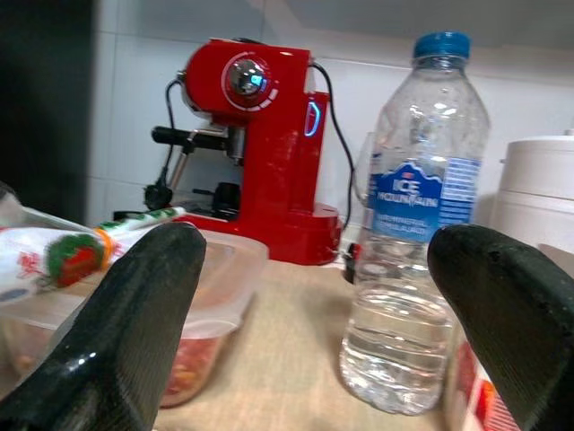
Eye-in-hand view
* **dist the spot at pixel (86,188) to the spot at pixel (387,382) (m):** 0.690
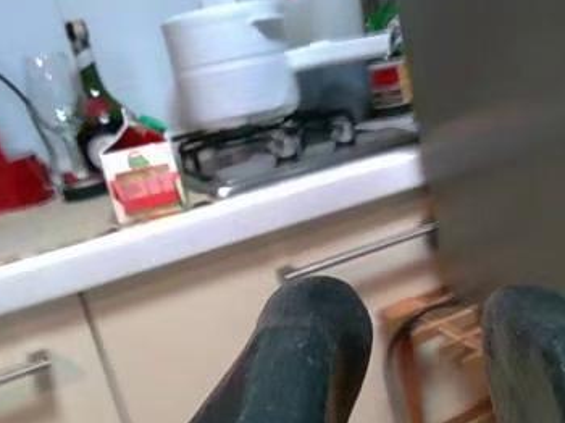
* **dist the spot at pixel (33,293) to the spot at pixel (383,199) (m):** 0.338
